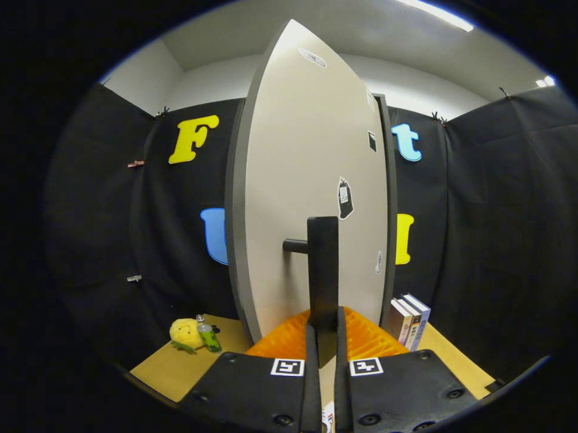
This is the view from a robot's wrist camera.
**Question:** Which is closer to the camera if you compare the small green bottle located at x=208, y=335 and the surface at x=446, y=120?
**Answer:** It's the small green bottle located at x=208, y=335.

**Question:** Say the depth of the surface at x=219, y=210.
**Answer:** Maybe 83.8 centimeters.

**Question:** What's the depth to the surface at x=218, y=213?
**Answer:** About 83.5 centimeters from the camera.

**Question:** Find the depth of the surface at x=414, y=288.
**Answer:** I'd estimate 87.1 centimeters.

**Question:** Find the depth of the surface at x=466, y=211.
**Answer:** That's 74.7 centimeters.

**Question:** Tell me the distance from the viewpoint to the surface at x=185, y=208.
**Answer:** The surface at x=185, y=208 sits about 87.7 centimeters away.

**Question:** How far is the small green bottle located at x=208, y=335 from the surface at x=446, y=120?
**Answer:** That's roughly 186.8 centimeters.

